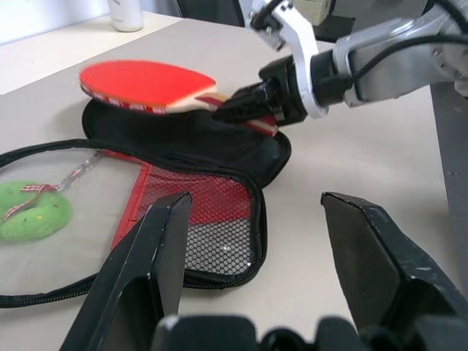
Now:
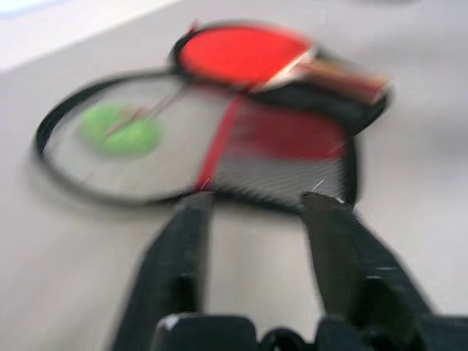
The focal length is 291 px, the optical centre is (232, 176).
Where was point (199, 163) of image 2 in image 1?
[111, 239]
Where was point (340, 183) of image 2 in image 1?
[249, 243]
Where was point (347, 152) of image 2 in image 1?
[255, 209]
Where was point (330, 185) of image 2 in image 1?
[240, 247]
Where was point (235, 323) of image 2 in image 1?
on the gripper
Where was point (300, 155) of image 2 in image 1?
[212, 218]
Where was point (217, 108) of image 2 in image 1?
[127, 177]
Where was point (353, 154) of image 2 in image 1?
[260, 211]
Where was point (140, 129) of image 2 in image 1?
[45, 209]
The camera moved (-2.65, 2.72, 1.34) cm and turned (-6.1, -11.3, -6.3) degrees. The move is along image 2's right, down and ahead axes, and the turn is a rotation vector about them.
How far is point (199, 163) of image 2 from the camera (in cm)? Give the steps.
In image 1: (111, 239)
Lens distortion: small
With the camera's turn undone = (111, 239) rotated by (6.1, 11.3, 6.3) degrees = (171, 195)
Parallax in y = 195 − 163 = 32 px
Pixels from centre = 195 − 176 = 19 px
Depth = (focal length × move down − pixels from centre × move ahead) ÷ parallax = (291 × 2.72 − 19 × 1.34) ÷ 32 = (791.52 − 25.46) ÷ 32 = 766.06 ÷ 32 = 23.9 cm
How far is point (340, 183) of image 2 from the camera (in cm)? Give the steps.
In image 1: (249, 243)
Lens distortion: small
With the camera's turn undone = (249, 243) rotated by (6.1, 11.3, 6.3) degrees = (301, 217)
Parallax in x = 301 − 340 = -39 px
Pixels from centre = 301 − 232 = 69 px
Depth = (focal length × move right − pixels from centre × move ahead) ÷ parallax = (291 × (-2.65) − 69 × 1.34) ÷ (-39) = (-771.15 − 92.46) ÷ (-39) = -863.61 ÷ (-39) = 22.1 cm
